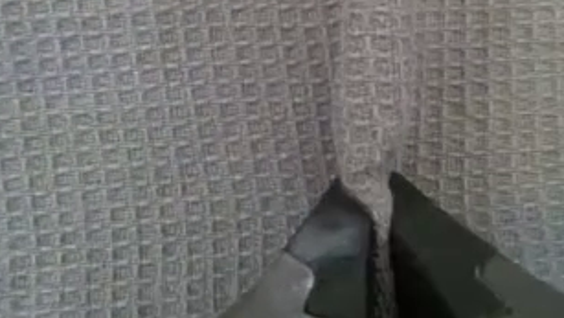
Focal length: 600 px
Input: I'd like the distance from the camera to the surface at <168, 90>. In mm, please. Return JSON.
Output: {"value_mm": 112}
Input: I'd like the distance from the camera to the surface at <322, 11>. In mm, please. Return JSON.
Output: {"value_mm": 111}
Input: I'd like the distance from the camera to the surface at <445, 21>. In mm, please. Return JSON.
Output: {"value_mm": 112}
